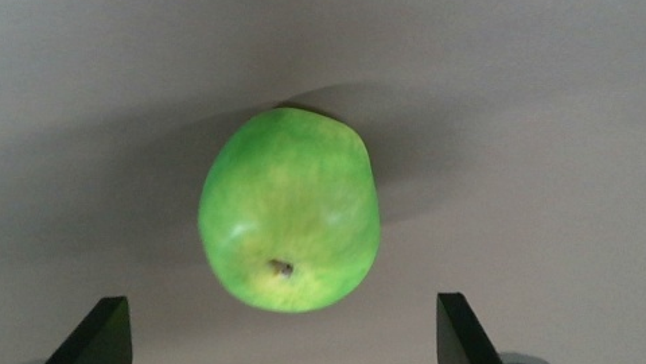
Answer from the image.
I need the offset from my fingertips to the round bright green apple along my own left/right, up/down and forward/back axes.
Answer:
To get to the round bright green apple: 0 mm right, 13 mm up and 36 mm forward.
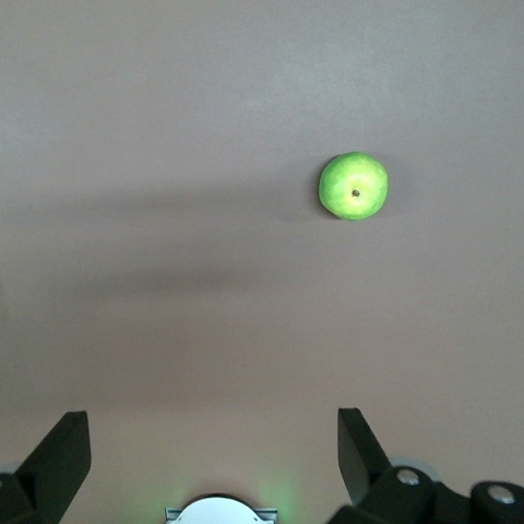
I need the offset from my fingertips to the round bright green apple along my own left/right, up/down and forward/back axes.
Answer:
To get to the round bright green apple: 140 mm right, 117 mm up and 323 mm forward.
